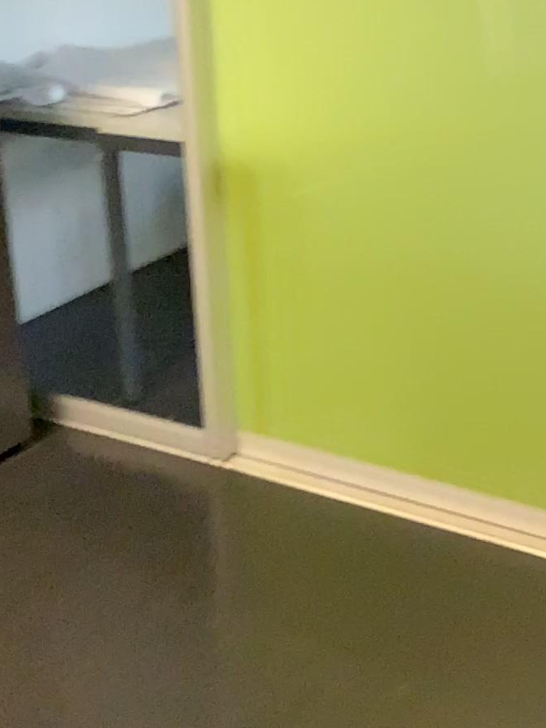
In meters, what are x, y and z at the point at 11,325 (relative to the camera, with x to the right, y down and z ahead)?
(-0.76, -0.12, 3.89)

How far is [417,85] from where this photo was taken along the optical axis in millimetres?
2423

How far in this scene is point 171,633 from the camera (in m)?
2.45

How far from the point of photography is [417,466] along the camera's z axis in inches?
109

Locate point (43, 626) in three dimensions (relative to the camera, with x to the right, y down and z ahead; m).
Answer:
(-0.42, 0.47, 2.49)

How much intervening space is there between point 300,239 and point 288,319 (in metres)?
0.19

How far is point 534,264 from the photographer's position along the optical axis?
2.42m

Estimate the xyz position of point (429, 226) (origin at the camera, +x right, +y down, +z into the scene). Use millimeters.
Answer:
(305, -264, 2523)

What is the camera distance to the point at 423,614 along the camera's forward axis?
2450mm

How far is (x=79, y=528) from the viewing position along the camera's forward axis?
2.82 metres

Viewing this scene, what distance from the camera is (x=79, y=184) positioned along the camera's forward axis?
13.0ft

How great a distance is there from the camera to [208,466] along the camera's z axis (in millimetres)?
3024

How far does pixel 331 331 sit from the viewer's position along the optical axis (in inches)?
108
